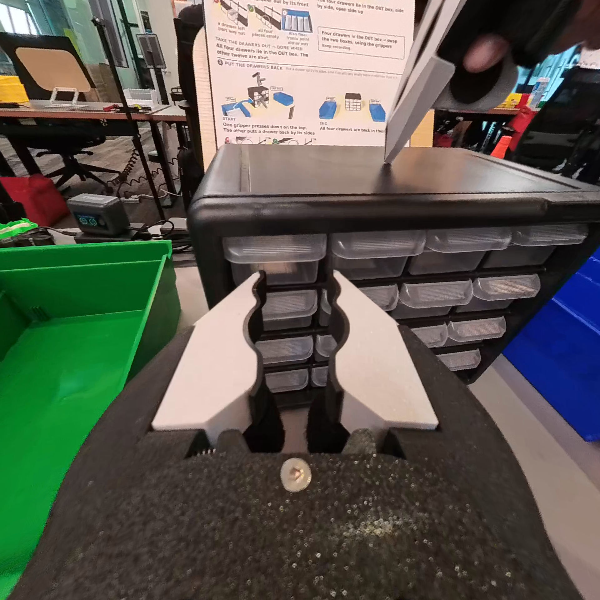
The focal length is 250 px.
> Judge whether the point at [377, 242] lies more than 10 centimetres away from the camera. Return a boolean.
True
